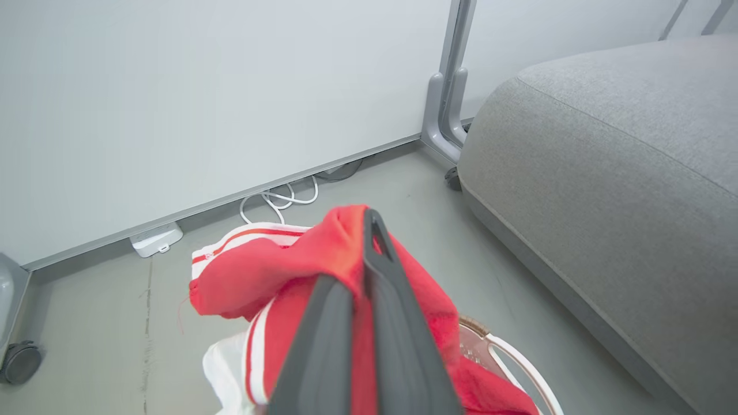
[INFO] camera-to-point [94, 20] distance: 34.4 centimetres.
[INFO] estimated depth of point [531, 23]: 71.5 centimetres.
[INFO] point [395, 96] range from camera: 66.7 centimetres.
